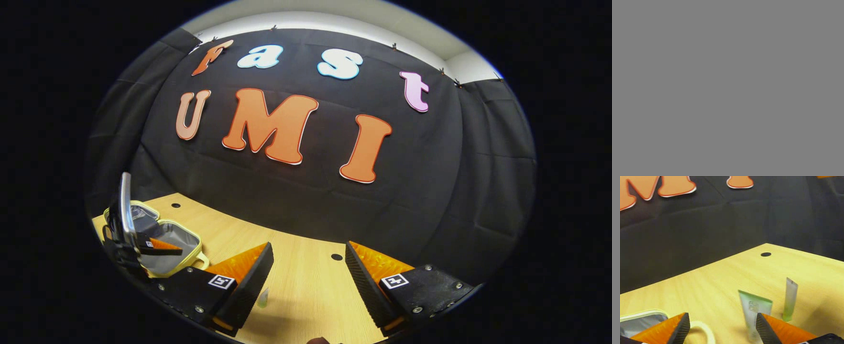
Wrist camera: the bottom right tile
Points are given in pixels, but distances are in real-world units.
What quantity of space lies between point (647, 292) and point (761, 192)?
838mm

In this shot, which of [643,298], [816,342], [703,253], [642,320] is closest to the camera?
[816,342]

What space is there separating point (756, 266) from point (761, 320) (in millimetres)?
453

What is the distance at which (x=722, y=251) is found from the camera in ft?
2.266

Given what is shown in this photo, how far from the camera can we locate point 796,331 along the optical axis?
93 mm

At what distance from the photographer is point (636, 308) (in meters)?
0.384

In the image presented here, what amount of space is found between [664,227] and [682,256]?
0.175m

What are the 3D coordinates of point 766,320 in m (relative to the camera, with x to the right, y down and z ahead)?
(0.037, 0.071, 0.123)

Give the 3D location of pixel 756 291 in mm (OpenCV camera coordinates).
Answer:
(79, 114, 410)

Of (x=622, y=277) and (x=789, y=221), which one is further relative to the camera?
(x=789, y=221)

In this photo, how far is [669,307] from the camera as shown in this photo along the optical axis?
0.391 metres

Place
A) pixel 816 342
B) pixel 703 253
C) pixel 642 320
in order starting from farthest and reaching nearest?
1. pixel 703 253
2. pixel 642 320
3. pixel 816 342

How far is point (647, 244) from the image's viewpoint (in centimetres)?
48.0

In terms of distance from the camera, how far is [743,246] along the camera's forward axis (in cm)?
75.9

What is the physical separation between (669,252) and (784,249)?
0.587 meters

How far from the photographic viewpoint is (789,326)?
0.103 meters

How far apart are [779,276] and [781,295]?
113 mm

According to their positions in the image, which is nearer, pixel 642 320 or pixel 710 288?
pixel 642 320

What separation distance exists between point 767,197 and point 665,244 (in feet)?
2.104

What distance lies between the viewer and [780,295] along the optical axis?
369 mm

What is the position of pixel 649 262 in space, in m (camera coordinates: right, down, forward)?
(-0.366, 0.014, 0.516)

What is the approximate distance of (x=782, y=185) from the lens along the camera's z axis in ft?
2.271

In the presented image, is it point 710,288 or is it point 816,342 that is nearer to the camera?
point 816,342
